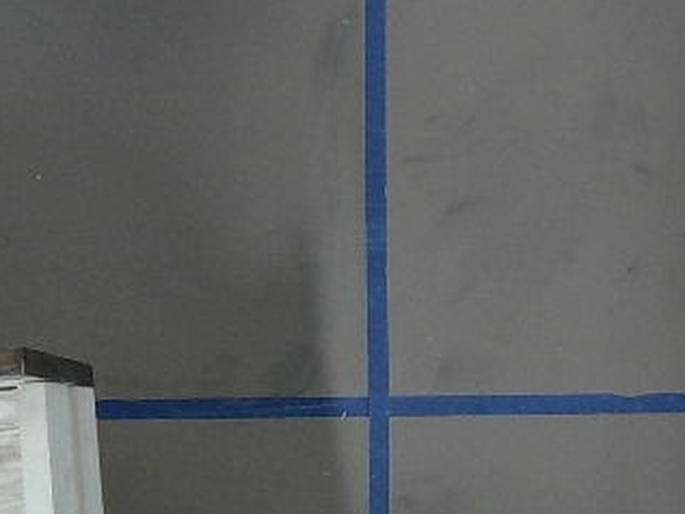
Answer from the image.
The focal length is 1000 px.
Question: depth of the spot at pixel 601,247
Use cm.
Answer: 49

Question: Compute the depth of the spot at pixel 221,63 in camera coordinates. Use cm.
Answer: 50

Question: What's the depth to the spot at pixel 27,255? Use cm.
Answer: 49

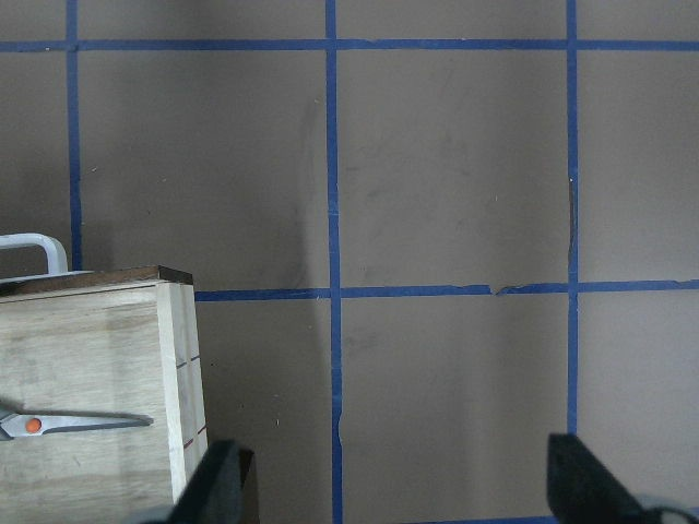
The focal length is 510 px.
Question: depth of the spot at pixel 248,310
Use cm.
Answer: 49

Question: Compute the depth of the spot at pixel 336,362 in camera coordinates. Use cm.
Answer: 50

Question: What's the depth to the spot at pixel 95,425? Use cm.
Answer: 37

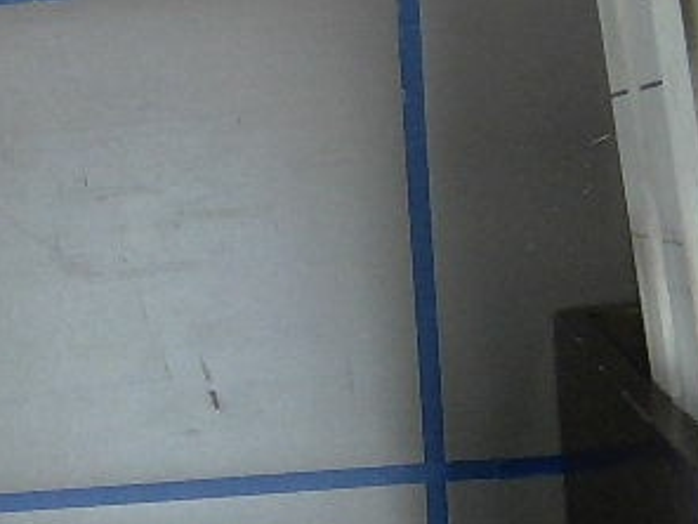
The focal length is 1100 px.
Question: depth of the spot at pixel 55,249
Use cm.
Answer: 51

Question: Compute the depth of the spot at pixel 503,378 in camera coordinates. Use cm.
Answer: 52

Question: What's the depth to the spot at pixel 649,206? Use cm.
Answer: 37

